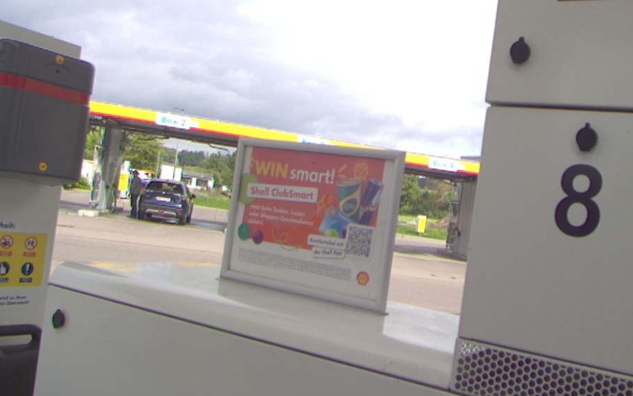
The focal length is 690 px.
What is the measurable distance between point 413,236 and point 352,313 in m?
32.9

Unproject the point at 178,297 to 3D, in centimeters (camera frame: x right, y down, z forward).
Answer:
(-205, 146, 1080)

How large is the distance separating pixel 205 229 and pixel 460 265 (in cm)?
937

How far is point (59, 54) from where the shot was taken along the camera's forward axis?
2327 mm

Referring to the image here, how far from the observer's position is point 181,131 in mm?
28814

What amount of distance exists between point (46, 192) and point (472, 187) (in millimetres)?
27106

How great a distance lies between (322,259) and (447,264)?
6.00 meters

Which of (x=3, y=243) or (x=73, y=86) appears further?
(x=3, y=243)

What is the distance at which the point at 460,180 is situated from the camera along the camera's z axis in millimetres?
30204

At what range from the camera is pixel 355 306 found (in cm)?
1240

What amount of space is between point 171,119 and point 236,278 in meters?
11.5

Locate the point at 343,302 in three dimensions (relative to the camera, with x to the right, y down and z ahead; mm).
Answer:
(532, 1839, 12574)

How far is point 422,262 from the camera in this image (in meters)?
23.7

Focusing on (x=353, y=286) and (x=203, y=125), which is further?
(x=203, y=125)

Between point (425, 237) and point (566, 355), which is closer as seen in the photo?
point (566, 355)

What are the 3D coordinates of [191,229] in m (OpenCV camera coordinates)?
(-4.21, 1.05, 24.49)

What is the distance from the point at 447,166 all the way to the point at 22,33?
23.9m

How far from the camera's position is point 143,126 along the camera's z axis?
93.7ft

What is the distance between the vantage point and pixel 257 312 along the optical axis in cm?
917

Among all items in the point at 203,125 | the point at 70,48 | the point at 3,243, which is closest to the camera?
the point at 70,48

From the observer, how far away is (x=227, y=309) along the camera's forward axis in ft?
29.9

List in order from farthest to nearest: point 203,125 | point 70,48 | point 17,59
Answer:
point 203,125 → point 70,48 → point 17,59

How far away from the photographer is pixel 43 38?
90.0 inches
